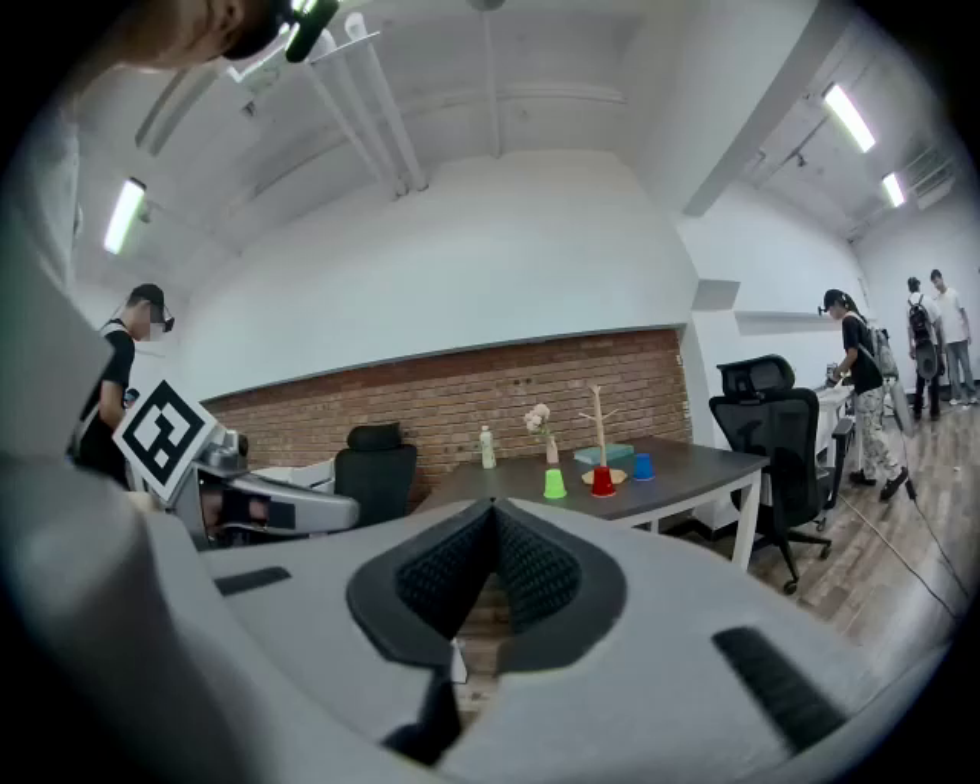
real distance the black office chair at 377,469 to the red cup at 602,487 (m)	1.120
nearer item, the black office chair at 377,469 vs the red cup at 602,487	red cup
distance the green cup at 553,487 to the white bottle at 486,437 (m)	0.539
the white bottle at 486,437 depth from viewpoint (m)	1.173
